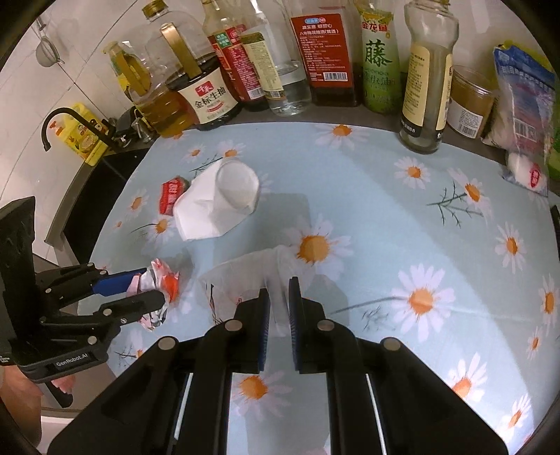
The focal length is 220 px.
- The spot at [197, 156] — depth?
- 30.2 cm
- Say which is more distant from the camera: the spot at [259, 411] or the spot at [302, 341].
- the spot at [259, 411]
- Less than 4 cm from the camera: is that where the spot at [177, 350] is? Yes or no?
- no
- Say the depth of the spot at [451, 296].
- 13.0 cm
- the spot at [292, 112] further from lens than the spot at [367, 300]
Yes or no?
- yes
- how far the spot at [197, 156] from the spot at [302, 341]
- 30.9 cm
